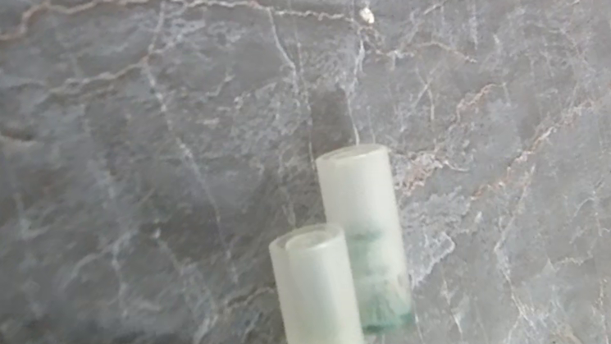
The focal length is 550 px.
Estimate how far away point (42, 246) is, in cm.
8.4
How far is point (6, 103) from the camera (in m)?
0.082
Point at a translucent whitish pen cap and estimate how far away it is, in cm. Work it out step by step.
Pixel: (312, 268)
Edges: (287, 340), (360, 326)
Span in pixels = sqrt((360 - 287)^2 + (340 - 326)^2) = 74 px
Real span: about 1.4 cm
Distance from the camera = focal length * real span / span in pixels = 550 * 1.4 / 74 = 10.4 cm
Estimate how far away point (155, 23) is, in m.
0.099
